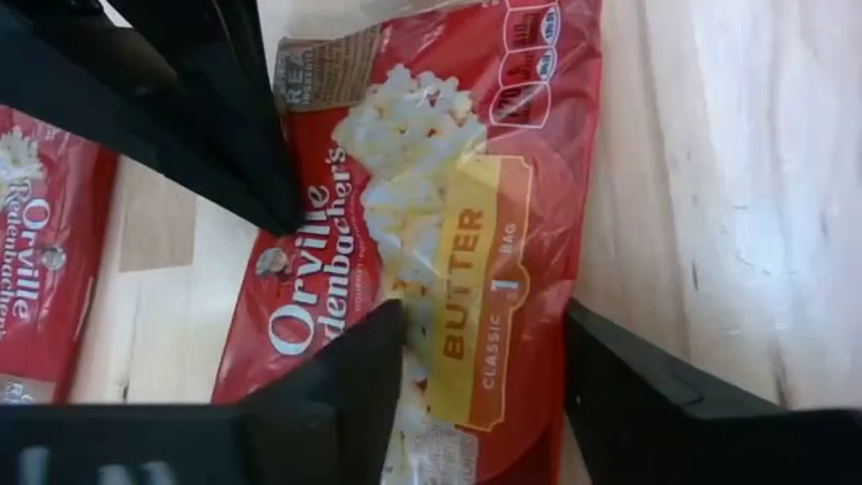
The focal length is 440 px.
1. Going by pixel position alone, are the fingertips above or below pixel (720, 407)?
Above.
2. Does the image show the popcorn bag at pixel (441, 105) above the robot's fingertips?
Yes.
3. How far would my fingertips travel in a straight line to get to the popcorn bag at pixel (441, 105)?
Around 2.1 inches.
